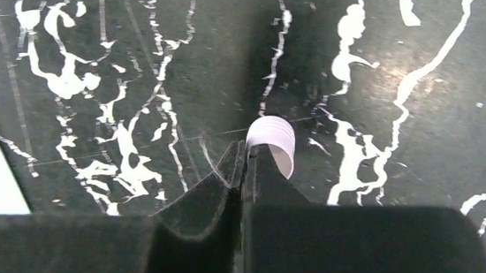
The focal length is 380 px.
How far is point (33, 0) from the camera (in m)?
0.15
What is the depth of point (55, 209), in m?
0.20
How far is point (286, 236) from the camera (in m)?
0.03
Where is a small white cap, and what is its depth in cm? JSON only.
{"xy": [271, 131], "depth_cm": 15.4}
